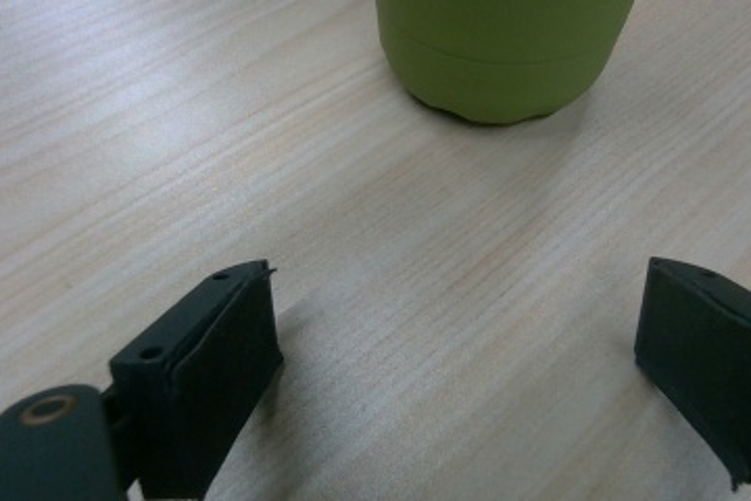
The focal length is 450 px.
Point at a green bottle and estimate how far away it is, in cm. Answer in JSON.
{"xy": [497, 59], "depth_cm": 11.2}
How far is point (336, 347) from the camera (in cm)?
10.3
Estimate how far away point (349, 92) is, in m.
0.142
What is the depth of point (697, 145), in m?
0.133
